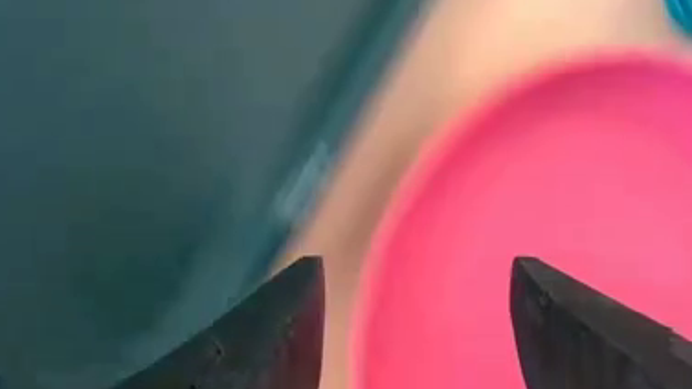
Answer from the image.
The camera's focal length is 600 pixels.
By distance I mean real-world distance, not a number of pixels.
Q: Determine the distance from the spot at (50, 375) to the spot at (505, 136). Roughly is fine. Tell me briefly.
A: Looks like 21 cm.
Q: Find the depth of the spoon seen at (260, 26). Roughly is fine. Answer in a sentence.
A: I don't see the spoon anywhere in the frame.
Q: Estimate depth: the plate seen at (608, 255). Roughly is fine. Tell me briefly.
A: Approximately 30 cm.
